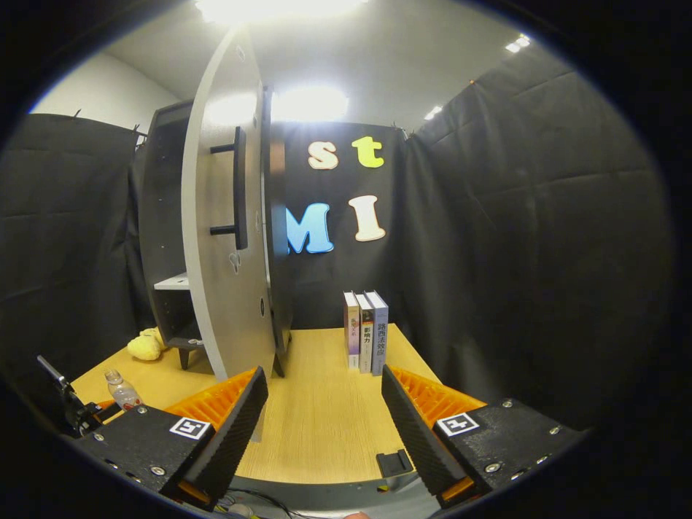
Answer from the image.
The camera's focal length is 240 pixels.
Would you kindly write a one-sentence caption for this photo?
A robot gripper faces a tabletop with an open cabinet and a row of books.
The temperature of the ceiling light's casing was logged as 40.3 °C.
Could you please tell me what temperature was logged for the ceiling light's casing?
40.3 °C
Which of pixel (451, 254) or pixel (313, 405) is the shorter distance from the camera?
Pixel (313, 405) is nearer the lens.
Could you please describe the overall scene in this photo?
A wide-angle view shows a wood-coloured table with an open cabinet on the left, a few upright books, and a small clear bottle. Dark curtains surround the area, and colourful letters hang on the one at the back. Black and orange gripper fingers reach in from the bottom of the view.
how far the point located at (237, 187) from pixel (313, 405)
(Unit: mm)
My estimate is 580mm.
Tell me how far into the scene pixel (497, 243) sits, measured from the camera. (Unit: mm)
Somewhere near 690mm.
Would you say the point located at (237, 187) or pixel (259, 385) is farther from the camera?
The point located at (237, 187) is further.
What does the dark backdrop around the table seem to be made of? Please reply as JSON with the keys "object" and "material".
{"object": "dark backdrop", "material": "fabric"}
